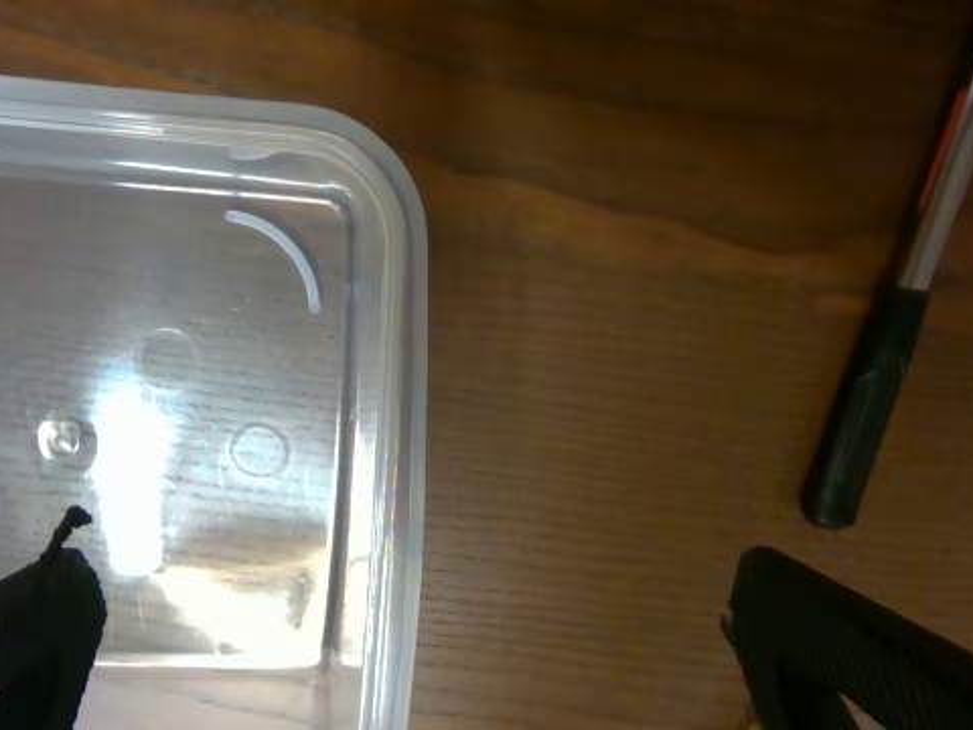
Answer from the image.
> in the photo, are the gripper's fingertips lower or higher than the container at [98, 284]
lower
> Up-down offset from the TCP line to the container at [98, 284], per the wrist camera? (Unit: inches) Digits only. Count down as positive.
-0.4
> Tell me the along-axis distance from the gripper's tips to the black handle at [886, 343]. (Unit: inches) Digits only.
4.7
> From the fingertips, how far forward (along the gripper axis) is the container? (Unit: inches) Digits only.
4.5
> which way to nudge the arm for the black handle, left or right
right
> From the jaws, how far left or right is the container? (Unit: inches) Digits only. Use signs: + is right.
-3.7
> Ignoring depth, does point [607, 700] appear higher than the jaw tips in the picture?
no
